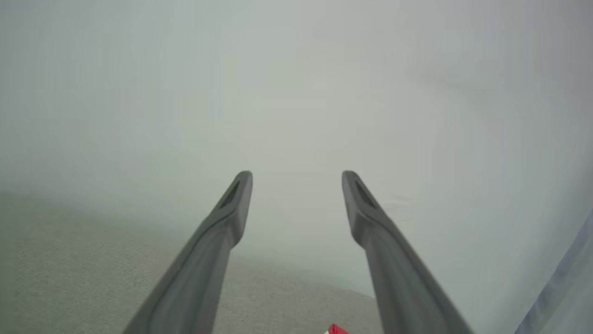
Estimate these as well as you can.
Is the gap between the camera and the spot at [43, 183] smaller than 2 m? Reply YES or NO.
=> YES
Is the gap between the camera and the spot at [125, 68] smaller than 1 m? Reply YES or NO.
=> YES
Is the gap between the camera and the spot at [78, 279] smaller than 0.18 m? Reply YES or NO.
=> NO
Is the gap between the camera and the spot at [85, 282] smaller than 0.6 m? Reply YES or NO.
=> YES
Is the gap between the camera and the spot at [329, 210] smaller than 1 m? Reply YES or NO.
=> YES
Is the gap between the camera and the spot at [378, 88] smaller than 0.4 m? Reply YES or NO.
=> NO
